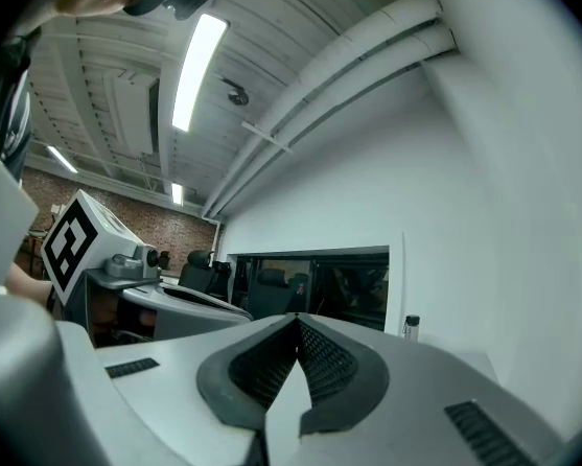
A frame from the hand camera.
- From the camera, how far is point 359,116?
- approximately 1254 millimeters
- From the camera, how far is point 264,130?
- approximately 1350 millimeters
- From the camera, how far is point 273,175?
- approximately 2449 millimeters
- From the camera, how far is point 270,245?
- approximately 2110 millimeters
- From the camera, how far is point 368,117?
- approximately 1238 millimeters
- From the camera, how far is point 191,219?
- approximately 4198 millimeters
